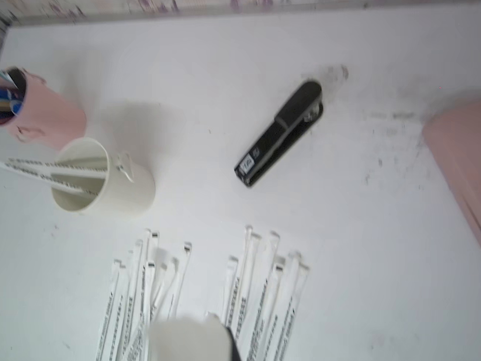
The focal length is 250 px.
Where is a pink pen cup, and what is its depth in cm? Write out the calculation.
Location: (50, 121)
Opposite edges: (22, 105), (85, 125)
Size in the image = sqrt((85 - 22)**2 + (125 - 105)**2) = 66 px
Actual size ~ 10.8 cm
Depth = focal length * actual size / size in the image = 250 * 10.8 / 66 = 40.9 cm
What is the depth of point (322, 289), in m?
0.323
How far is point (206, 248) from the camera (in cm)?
37.6
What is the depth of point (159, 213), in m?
0.408
